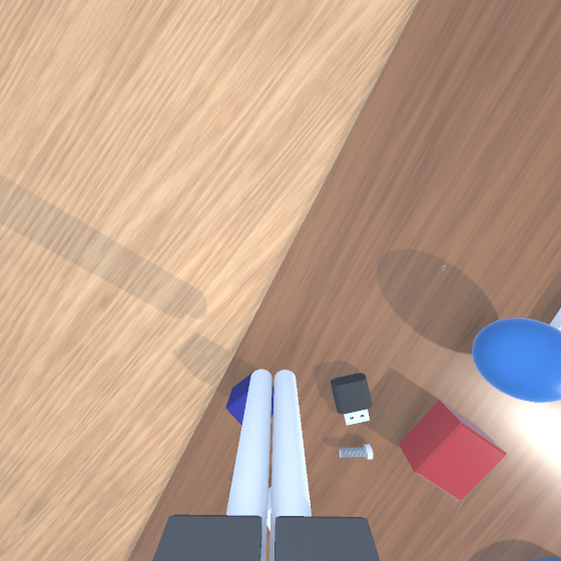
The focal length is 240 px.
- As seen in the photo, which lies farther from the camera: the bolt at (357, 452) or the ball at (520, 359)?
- the bolt
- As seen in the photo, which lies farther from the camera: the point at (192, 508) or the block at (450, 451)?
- the point at (192, 508)
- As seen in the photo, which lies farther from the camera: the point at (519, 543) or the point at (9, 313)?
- the point at (519, 543)
